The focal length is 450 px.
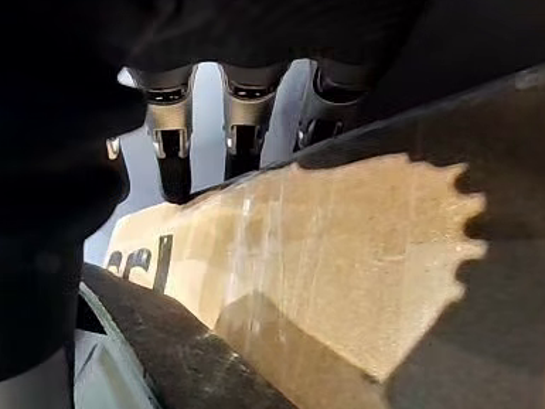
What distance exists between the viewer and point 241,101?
130 millimetres

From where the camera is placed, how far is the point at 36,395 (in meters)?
0.066

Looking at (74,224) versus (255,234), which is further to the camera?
(255,234)

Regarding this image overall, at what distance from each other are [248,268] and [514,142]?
0.073 metres

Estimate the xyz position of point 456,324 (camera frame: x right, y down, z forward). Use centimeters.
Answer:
(2.9, 1.9, 7.3)

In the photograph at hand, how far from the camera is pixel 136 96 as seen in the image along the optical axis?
2.43 inches

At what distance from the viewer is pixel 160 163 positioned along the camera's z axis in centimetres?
16.1

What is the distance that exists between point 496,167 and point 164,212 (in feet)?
0.455

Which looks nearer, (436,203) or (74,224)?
(74,224)

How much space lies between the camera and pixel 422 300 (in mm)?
78

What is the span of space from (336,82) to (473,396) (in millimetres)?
71

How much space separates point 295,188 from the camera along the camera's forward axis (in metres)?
0.121

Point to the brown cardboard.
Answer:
(357, 279)

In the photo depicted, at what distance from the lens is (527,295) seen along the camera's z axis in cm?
6.4

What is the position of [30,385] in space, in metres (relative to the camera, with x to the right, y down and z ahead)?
(-0.039, 0.029, 0.065)

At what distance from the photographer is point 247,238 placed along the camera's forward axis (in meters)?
0.132

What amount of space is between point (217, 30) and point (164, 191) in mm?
100

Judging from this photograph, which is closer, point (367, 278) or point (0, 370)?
point (0, 370)
